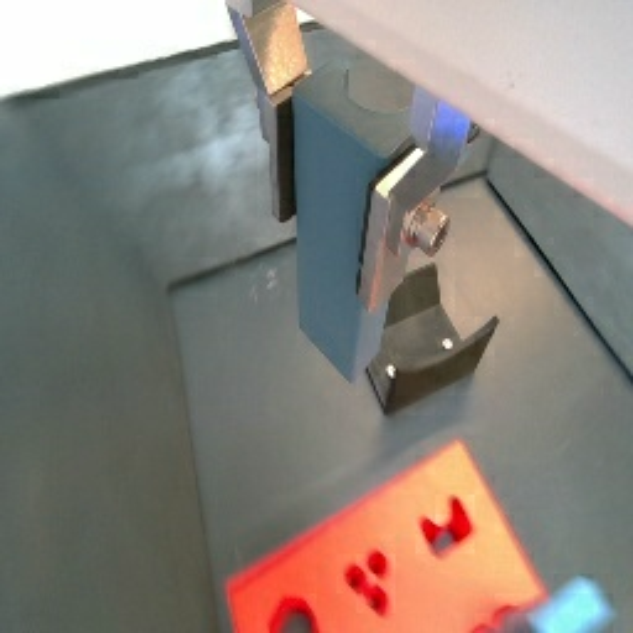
Query: Depth-wise, the point at <433, 75> or the point at <342, 473>: which comes first? Format: JSON
Result: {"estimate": "point at <433, 75>"}
Query: checking depth order, the point at <339, 396> or the point at <58, 438> nearer the camera? Format: JSON
Result: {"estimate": "point at <58, 438>"}
Query: nearer the camera? the point at <55, 579> or the point at <577, 478>
Format: JSON
Result: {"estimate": "point at <55, 579>"}
Query: Give the depth of the point at <317, 555> relative to the camera. Answer in inches. Format: JSON
Result: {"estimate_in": 12.5}
